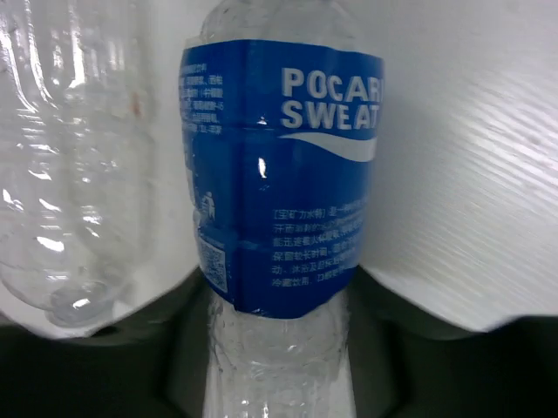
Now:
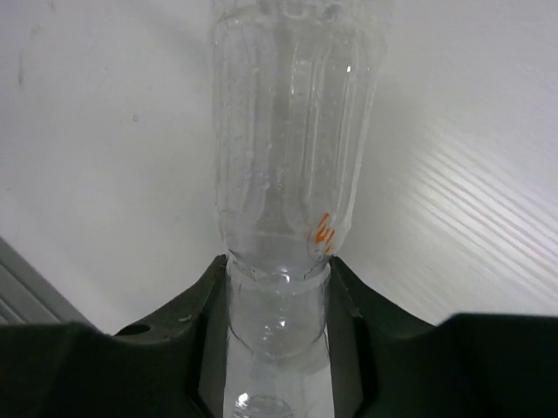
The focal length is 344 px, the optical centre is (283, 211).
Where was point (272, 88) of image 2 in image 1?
hidden
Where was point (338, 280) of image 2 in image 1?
on the gripper
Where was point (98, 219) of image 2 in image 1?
hidden
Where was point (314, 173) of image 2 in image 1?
hidden
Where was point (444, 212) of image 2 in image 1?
hidden
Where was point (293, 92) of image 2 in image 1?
hidden
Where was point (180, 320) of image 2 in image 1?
on the gripper
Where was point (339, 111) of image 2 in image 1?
hidden
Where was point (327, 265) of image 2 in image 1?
on the gripper
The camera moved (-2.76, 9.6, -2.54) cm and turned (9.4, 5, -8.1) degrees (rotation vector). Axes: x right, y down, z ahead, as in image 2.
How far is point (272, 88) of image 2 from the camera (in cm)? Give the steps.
Same point in image 1: hidden, so can't triangulate
Estimated depth ≈ 17.6 cm
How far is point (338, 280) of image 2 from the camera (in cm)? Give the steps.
Same point in image 1: it moves with the camera, so can't triangulate
Estimated depth ≈ 11.2 cm
